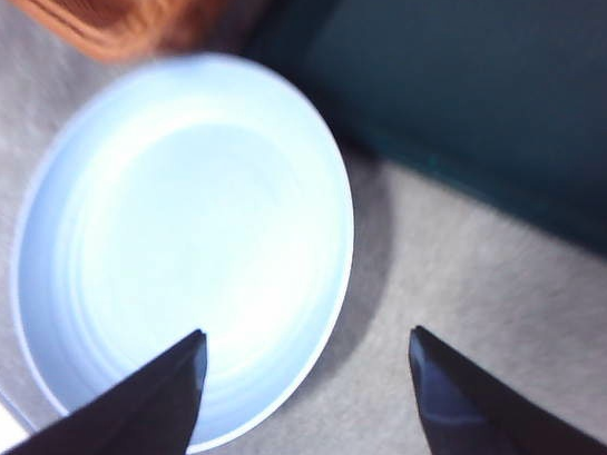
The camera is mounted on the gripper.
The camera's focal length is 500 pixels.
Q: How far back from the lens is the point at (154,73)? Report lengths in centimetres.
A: Its depth is about 28.3cm.
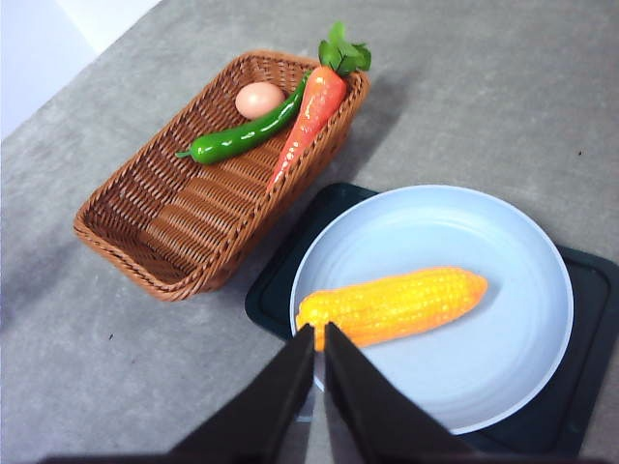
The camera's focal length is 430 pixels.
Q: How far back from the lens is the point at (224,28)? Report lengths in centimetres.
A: Its depth is about 72.1cm.
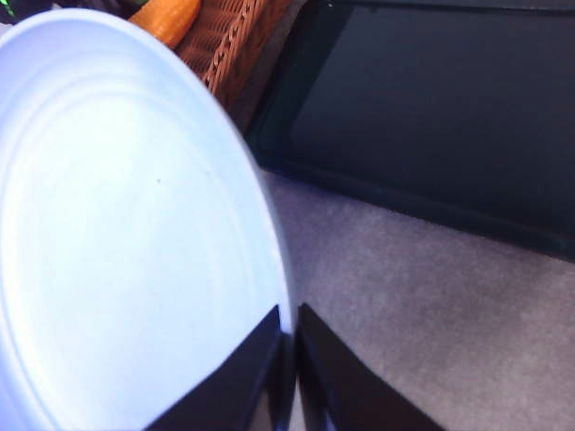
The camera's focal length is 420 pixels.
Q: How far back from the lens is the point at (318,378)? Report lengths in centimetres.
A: Its depth is about 8.2cm.
